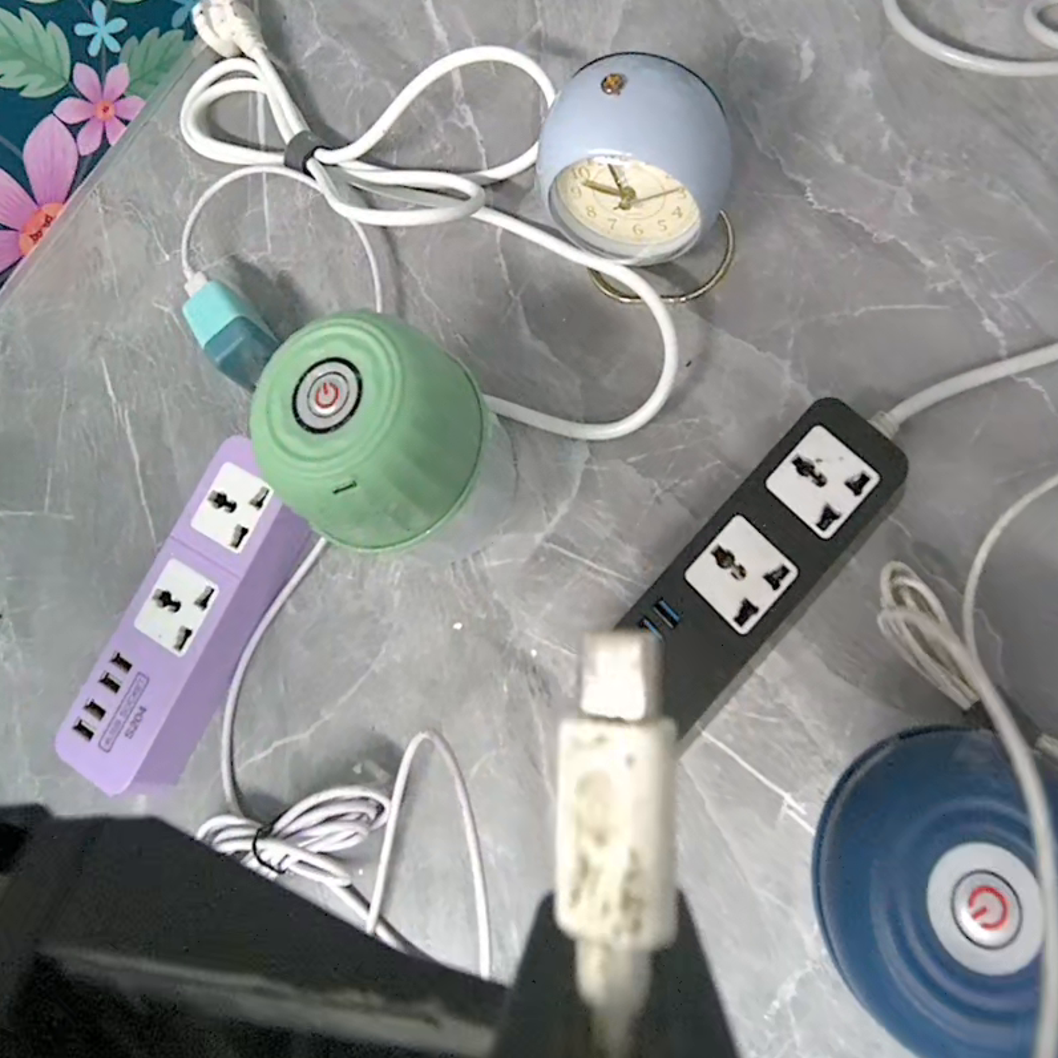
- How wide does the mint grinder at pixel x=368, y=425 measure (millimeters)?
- 83 millimeters
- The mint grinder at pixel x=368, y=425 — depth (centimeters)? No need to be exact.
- 33 centimeters
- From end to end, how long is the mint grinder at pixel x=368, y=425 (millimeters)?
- 119 millimeters
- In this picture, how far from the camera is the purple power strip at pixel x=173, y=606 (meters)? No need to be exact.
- 0.42 meters
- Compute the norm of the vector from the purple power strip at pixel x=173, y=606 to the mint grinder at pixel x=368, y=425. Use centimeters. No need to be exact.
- 17 centimeters
